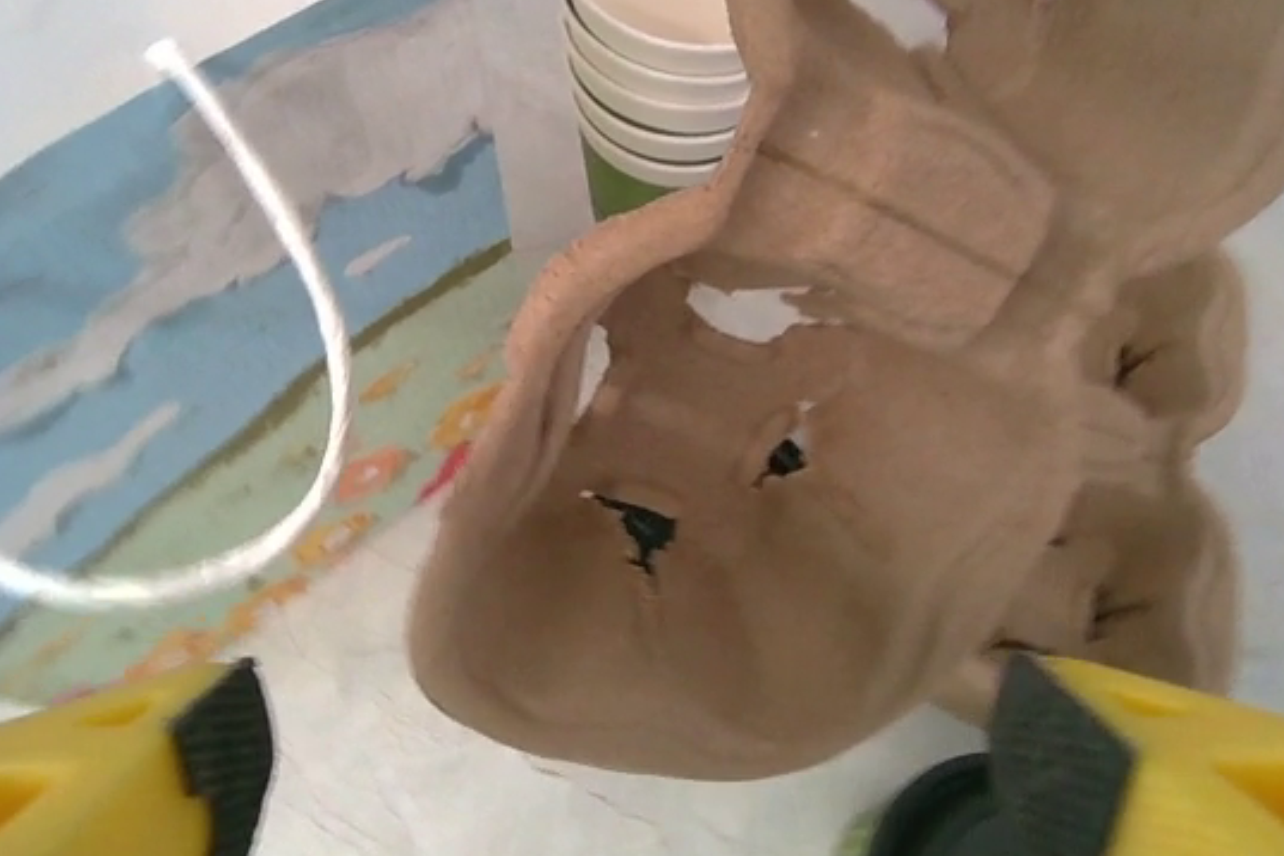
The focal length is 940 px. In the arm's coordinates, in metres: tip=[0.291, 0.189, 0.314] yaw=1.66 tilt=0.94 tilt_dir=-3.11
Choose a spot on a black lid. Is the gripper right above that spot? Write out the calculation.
Black lid: pixel (943, 854)
Where the gripper would land: (576, 808)
Offset right in the picture: about 0.097 m
Offset up in the picture: about -0.016 m
Picture right, in the arm's axes = (cos(yaw), sin(yaw)) = (cos(1.66), sin(1.66)) = (-0.089, 0.996)
Picture up, in the arm's axes = (-sin(yaw), cos(yaw)) = (-0.996, -0.089)
Move = offset right * picture right + offset up * picture up = 0.097 * (-0.089, 0.996) + (-0.016) * (-0.996, -0.089) = (0.007, 0.098) m
Goal = tip + move = (0.291, 0.189) + (0.007, 0.098) = (0.298, 0.287) m
Distance to move = sqrt(0.007^2 + 0.098^2) = 0.098 m
Lined up (within 0.02 m)? 0.098 >= 0.02, so no
